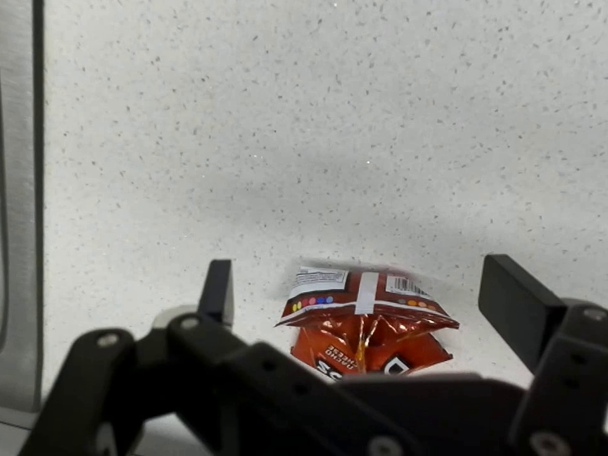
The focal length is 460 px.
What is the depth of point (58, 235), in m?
0.381
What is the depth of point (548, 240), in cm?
33.8
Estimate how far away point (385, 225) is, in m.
0.346
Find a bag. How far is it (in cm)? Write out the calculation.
Pixel: (342, 329)
Edge pixels: (280, 317), (439, 329)
Span in pixels = sqrt((439 - 280)**2 + (329 - 317)**2) = 159 px
Actual span ~ 11.2 cm
Distance from the camera = focal length * actual span / span in pixels = 460 * 11.2 / 159 = 32.4 cm
